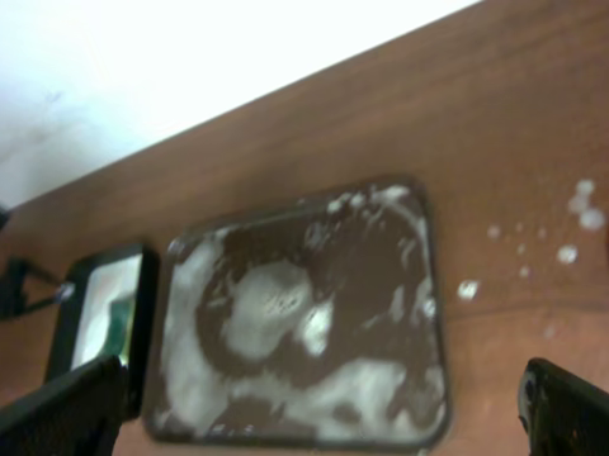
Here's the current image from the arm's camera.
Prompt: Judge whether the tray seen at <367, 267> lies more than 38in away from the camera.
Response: no

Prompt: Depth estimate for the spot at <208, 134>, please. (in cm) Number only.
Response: 72.3

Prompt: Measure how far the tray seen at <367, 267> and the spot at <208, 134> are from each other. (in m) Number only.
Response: 0.403

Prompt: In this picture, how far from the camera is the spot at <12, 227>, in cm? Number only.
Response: 97.1

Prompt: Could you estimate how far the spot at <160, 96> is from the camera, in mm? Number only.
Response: 694

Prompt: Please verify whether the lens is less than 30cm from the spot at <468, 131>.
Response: no

